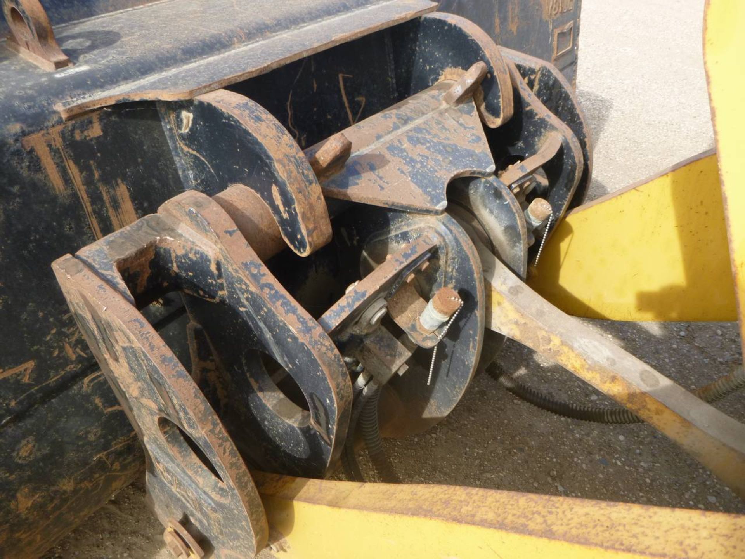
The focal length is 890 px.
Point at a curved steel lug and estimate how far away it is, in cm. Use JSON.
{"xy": [248, 161], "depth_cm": 150.2}
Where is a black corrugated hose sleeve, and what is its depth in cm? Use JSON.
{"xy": [376, 440], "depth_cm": 183.8}
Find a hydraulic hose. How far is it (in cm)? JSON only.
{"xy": [357, 408], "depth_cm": 166.6}
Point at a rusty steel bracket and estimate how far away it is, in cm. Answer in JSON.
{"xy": [411, 153], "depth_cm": 165.0}
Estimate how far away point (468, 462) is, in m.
2.153
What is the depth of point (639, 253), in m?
1.914
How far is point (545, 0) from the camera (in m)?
2.561
